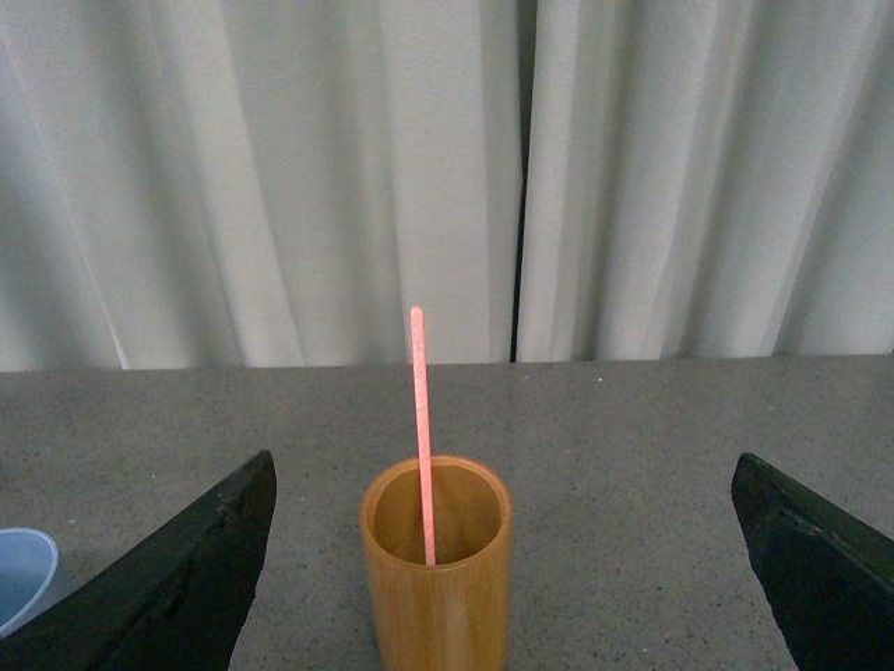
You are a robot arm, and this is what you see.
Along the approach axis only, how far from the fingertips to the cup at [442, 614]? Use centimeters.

9.2 centimeters

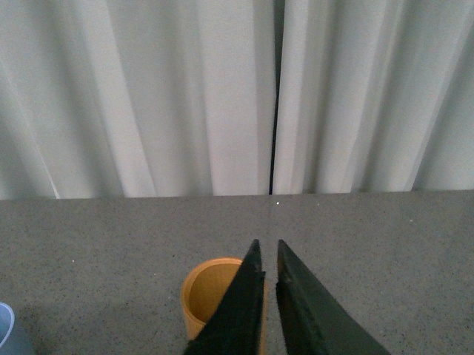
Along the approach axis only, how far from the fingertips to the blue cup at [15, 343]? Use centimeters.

8.4 centimeters

